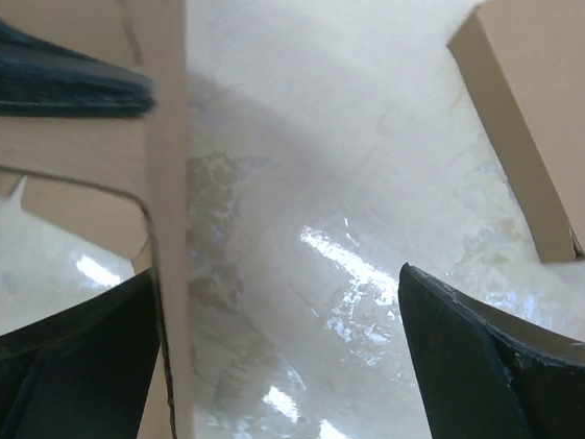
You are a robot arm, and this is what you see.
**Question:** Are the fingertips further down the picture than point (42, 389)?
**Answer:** No.

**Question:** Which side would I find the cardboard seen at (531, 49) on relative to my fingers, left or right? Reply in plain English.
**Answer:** I'm going with right.

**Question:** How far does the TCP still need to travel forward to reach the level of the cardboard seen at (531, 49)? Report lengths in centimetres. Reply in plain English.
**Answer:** 28.9 cm or so.

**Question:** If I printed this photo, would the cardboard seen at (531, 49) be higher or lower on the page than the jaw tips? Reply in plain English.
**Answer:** The cardboard seen at (531, 49) is higher in the photo.

